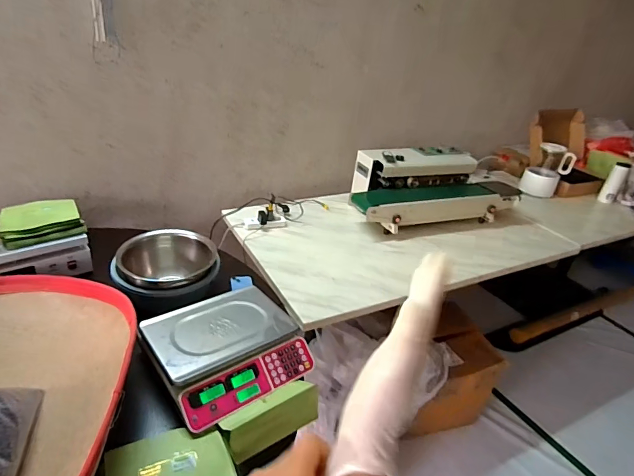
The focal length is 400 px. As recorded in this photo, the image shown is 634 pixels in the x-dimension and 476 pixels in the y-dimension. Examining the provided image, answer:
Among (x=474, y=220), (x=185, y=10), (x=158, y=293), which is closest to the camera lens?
(x=158, y=293)

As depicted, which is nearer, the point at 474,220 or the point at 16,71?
the point at 16,71

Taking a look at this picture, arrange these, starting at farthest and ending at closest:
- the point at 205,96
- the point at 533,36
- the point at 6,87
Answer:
the point at 533,36, the point at 205,96, the point at 6,87

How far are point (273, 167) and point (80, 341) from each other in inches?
46.54

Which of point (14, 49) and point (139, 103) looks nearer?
point (14, 49)

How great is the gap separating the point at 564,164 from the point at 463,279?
118.7cm

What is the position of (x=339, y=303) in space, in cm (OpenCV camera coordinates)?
(6.8, 21.0, 131.1)

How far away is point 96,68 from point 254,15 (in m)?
0.612

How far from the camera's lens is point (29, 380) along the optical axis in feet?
2.809

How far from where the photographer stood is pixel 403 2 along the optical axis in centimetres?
197.9

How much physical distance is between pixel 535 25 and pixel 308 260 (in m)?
1.739

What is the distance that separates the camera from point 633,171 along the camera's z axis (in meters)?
2.382

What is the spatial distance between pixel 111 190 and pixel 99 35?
54.6 cm

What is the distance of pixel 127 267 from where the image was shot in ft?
3.696

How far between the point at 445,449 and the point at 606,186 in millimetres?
1702

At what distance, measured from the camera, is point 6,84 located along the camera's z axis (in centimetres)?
122.0

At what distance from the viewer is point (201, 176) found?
5.616ft

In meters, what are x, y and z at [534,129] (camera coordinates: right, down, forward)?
(1.240, -0.627, 2.470)

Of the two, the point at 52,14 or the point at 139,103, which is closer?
the point at 52,14

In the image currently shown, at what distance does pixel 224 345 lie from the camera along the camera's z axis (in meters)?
0.951

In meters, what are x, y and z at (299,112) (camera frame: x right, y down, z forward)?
(-0.085, -0.564, 1.812)

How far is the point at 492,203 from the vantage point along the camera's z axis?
6.266 ft

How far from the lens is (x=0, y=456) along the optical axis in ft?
2.082
